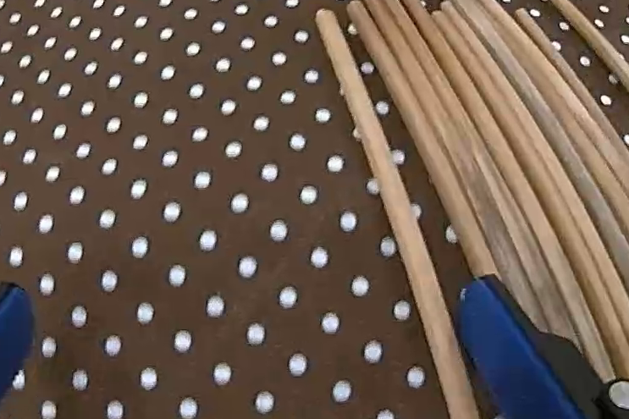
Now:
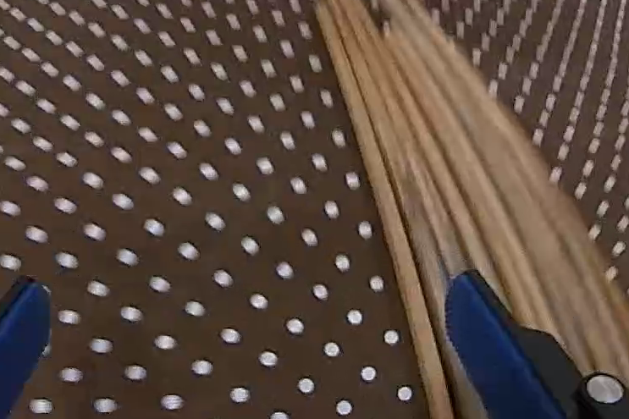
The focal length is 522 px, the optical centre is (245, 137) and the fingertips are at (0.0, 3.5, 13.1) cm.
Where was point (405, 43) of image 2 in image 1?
[463, 26]
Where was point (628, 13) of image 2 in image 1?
out of view
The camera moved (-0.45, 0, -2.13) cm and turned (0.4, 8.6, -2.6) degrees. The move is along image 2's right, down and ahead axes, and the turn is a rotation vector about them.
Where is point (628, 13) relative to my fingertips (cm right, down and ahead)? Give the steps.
Same point in image 1: out of view, so can't triangulate
Depth ~ 22.7 cm
Right of the camera ~ 21.4 cm
Down from the camera ~ -7.0 cm
From the fingertips = (right, down, depth) - fingertips = (21.4, -7.0, 22.7) - (0.0, 3.5, 13.1) = (21.4, -10.5, 9.6) cm
If I closed now, would that point be between the fingertips? no
